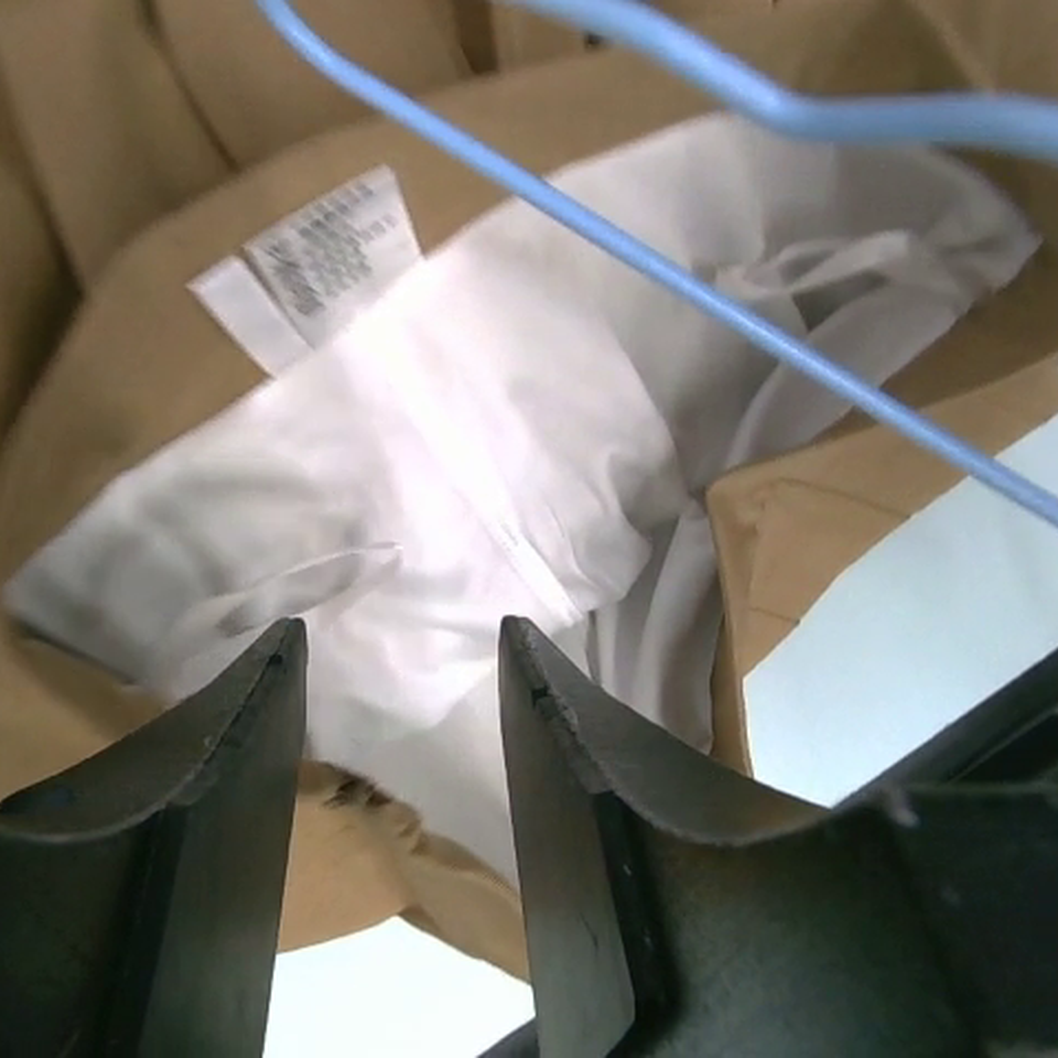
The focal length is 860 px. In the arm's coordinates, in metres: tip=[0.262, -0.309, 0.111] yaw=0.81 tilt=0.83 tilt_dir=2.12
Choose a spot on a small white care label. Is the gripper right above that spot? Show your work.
Small white care label: at (342, 247)
Where the gripper would land: (334, 587)
Offset right in the image ≈ -0.003 m
Offset up in the image ≈ 0.073 m
Image right, in the arm's axes = (cos(yaw), sin(yaw)) = (cos(0.81), sin(0.81)) = (0.689, 0.724)
Image up, in the arm's axes = (-sin(yaw), cos(yaw)) = (-0.724, 0.689)
Move = offset right × image right + offset up × image up = -0.003 × (0.689, 0.724) + 0.073 × (-0.724, 0.689) = (-0.055, 0.048) m
Goal = tip + move = (0.262, -0.309) + (-0.055, 0.048) = (0.207, -0.261) m
Distance to move = √((-0.055)² + 0.048²) = 0.073 m
Lined up (within 0.02 m)? 0.073 ≥ 0.02, so no
